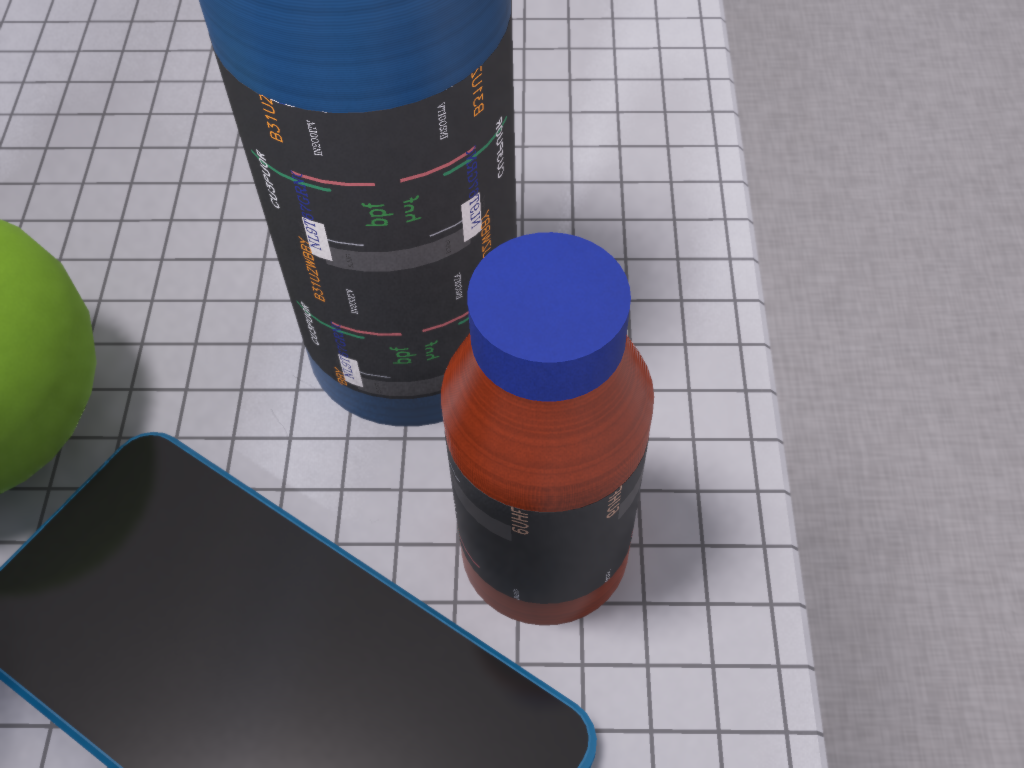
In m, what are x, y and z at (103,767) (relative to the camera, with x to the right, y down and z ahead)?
(-0.098, 0.092, 0.266)

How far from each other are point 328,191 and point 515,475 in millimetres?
73

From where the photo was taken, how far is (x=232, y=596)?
0.280 metres

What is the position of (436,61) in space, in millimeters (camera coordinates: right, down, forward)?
(-14, -62, 211)

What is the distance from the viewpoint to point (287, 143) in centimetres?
22.7

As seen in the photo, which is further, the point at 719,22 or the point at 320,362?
the point at 719,22

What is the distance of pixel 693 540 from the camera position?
0.295 metres

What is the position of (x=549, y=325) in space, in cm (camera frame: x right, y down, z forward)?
(0.7, -1.1, 19.9)

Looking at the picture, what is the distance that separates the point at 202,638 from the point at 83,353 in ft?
0.262

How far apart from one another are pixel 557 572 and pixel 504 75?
0.111 meters

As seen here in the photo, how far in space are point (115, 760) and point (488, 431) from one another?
0.412 ft

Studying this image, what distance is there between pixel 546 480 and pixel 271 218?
0.313 feet

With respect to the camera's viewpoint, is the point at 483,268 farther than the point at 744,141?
No

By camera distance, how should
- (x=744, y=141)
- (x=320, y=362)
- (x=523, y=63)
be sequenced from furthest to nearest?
(x=744, y=141) → (x=523, y=63) → (x=320, y=362)

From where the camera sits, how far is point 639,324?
0.334m

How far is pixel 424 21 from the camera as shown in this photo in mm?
202

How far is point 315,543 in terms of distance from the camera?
0.288 m

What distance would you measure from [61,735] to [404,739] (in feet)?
0.280

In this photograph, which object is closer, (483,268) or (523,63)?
(483,268)

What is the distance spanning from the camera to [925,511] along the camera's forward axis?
132.3 centimetres

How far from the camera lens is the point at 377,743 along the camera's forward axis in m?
0.260

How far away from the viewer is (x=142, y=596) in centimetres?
28.1

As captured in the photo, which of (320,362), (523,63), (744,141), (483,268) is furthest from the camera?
(744,141)
